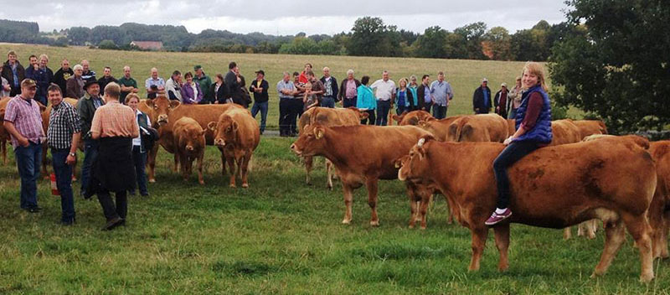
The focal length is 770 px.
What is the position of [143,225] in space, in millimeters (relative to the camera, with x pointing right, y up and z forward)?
(-2991, -1224, 12055)

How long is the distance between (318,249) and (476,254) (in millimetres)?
2186

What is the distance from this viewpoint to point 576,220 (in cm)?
855

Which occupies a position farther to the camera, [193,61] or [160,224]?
[193,61]

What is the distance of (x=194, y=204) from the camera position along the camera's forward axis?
14266mm

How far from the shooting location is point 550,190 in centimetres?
850

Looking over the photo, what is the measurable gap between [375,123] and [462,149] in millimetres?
16670

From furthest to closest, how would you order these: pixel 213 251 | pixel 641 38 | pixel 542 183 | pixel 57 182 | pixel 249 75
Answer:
pixel 249 75, pixel 641 38, pixel 57 182, pixel 213 251, pixel 542 183

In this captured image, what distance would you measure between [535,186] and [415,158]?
1.77 meters

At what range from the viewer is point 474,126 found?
1620 centimetres

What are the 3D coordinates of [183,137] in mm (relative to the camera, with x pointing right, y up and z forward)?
(-3276, 209, 16719)

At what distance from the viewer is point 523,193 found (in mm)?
8648

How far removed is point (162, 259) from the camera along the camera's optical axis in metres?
9.32

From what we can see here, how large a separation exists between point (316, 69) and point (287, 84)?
129ft

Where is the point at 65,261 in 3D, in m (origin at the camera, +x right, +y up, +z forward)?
(-3.28, -1.39, 9.40)

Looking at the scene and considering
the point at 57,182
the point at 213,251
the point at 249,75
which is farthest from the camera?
the point at 249,75

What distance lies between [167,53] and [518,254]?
64.4 metres

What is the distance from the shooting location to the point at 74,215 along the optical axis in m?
12.2

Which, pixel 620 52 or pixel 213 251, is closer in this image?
pixel 213 251

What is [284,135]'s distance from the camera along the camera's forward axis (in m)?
24.2

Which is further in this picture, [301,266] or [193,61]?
[193,61]

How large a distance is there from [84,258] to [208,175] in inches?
333

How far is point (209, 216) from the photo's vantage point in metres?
13.1
